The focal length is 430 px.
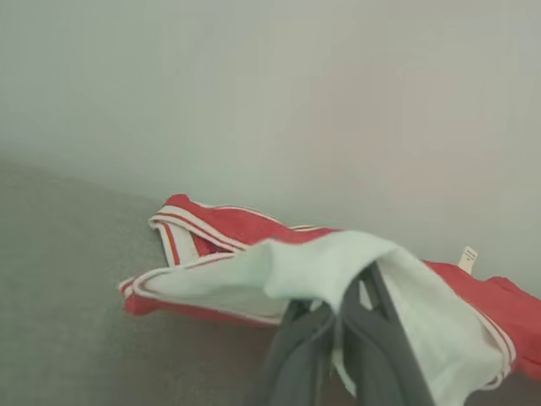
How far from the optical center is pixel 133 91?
49.5 cm

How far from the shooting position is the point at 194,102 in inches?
19.82

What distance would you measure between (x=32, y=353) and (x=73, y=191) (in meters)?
0.169

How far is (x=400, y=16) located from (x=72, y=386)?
1.496 feet

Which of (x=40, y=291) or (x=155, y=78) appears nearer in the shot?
(x=40, y=291)

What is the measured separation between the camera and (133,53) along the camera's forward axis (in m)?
0.477

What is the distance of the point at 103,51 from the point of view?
1.558 ft

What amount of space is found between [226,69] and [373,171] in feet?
0.718

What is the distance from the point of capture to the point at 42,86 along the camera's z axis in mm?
487

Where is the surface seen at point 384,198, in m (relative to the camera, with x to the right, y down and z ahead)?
(0.157, -0.007, 0.574)

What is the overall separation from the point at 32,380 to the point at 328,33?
416 mm

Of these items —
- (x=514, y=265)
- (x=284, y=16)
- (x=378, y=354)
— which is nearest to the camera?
(x=378, y=354)

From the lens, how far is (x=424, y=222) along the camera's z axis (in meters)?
0.598

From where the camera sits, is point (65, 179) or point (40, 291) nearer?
point (40, 291)

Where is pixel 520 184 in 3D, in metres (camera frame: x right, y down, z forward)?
(0.360, -0.028, 0.576)

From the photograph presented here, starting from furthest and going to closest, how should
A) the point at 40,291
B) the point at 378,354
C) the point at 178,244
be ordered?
the point at 178,244 > the point at 40,291 > the point at 378,354

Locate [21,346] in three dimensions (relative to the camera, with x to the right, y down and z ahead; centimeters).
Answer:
(-12.5, 7.3, 22.5)

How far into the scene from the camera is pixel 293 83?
498 millimetres

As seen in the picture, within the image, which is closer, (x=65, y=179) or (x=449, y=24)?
(x=65, y=179)

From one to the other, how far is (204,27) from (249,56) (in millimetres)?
53

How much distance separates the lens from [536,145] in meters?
0.548

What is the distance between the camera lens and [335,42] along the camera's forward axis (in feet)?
1.571

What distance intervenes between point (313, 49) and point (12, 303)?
1.232 feet
